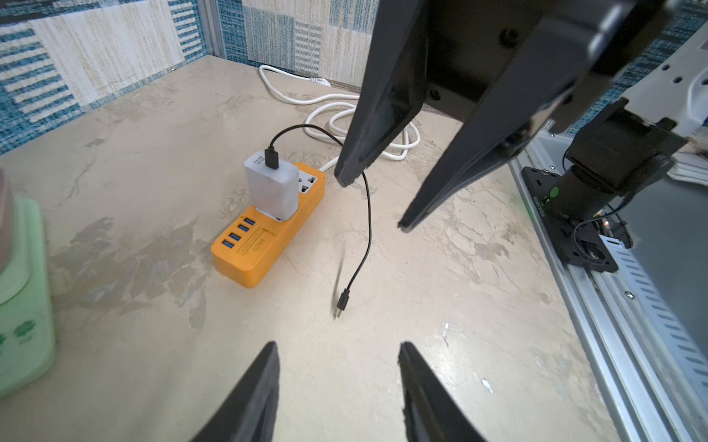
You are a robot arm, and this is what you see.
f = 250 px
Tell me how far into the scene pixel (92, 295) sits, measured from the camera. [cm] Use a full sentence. The range from the camera to pixel (92, 295) is 21.7 centimeters.
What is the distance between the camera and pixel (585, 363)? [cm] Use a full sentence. The scene depth at pixel (585, 363) is 24.4 centimeters.
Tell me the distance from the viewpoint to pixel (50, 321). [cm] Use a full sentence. Along the camera's viewing axis, pixel (50, 321) is 19.6 centimeters out.
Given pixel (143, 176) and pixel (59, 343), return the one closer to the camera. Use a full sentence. Between pixel (143, 176) and pixel (59, 343), the lens is nearest to pixel (59, 343).
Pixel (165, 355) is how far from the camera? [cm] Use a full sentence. From the look of it, pixel (165, 355) is 19.6 centimeters from the camera.
